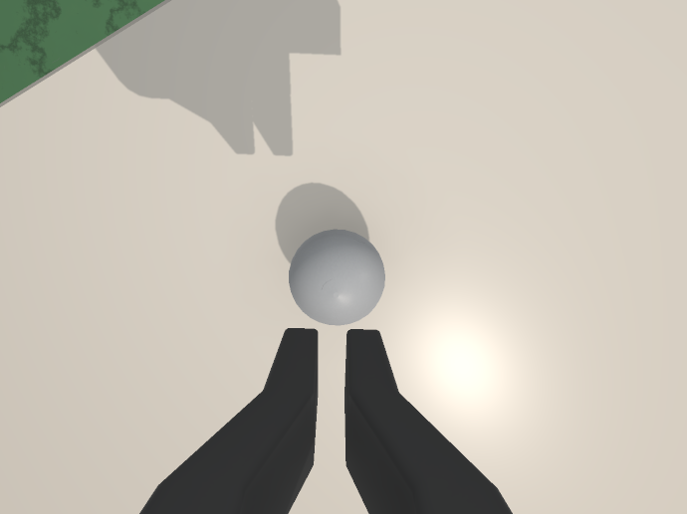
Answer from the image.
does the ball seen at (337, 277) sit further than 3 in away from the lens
yes

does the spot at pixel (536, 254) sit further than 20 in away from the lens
no

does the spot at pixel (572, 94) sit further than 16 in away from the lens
no

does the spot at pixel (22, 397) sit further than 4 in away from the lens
yes

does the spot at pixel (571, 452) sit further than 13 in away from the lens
no

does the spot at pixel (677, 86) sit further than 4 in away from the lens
yes

